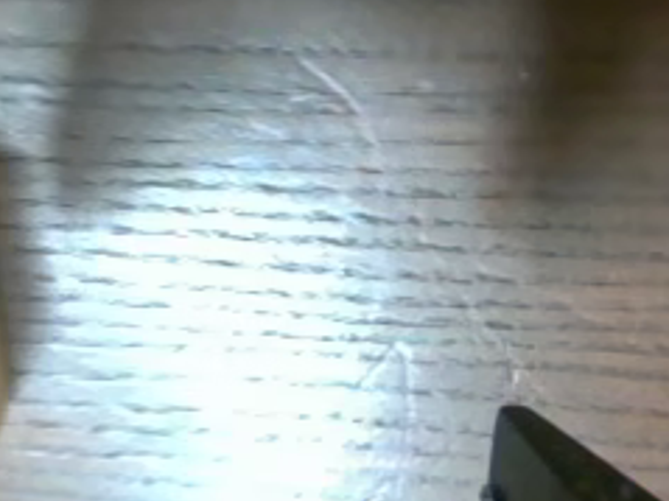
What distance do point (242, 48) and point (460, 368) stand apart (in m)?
0.053

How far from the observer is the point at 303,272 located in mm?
120

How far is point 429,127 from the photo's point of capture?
0.109 m

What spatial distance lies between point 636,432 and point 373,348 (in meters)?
0.038

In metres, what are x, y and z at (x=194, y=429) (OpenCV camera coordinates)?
(-0.021, 0.026, 0.135)

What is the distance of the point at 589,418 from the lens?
0.436ft

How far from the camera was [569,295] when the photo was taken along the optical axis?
12.2 centimetres

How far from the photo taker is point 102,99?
10.6 cm

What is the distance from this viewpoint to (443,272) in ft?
0.393

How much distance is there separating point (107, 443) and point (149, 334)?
0.023 meters

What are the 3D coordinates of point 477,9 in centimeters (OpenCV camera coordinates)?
(1.5, -2.6, 10.1)

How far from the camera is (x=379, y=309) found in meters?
0.123

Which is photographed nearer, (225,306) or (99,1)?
(99,1)

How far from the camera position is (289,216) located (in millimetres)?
115

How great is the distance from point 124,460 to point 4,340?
1.07 inches

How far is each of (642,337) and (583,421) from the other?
0.050 ft

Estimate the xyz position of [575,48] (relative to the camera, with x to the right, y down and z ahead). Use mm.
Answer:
(26, -22, 104)

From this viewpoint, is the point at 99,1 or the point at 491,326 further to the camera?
the point at 491,326

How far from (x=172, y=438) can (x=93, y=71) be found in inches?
2.31

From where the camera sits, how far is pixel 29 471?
0.460ft
